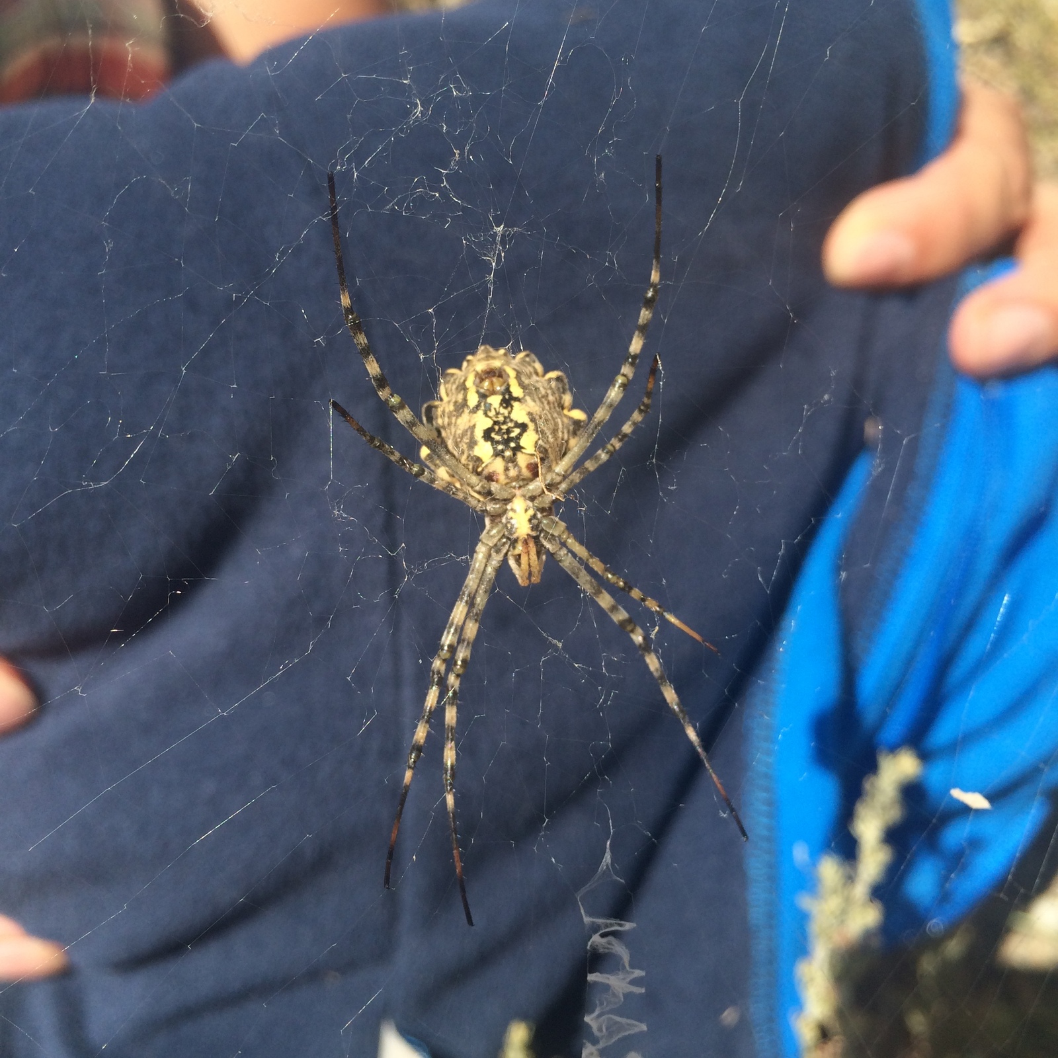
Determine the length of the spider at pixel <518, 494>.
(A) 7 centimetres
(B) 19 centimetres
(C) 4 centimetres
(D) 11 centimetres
A
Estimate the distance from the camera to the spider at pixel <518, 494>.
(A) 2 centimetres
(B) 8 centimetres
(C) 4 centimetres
B
